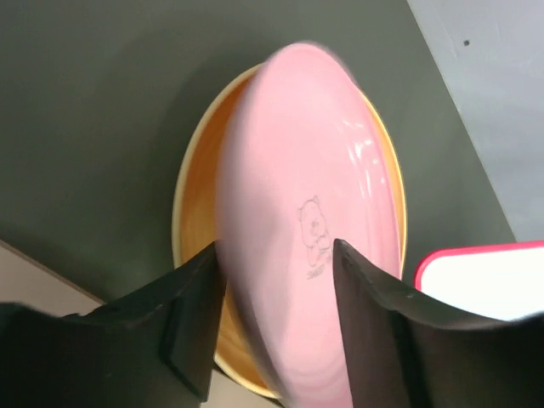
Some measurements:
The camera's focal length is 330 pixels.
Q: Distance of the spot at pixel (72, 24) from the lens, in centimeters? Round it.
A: around 14 cm
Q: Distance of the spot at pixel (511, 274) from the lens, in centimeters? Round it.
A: around 27 cm
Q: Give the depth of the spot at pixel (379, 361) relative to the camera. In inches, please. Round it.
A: around 3 in
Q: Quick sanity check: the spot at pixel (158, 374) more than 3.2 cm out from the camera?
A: yes
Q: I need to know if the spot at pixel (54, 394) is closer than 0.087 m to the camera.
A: yes
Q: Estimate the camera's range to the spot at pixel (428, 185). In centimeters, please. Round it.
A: around 36 cm
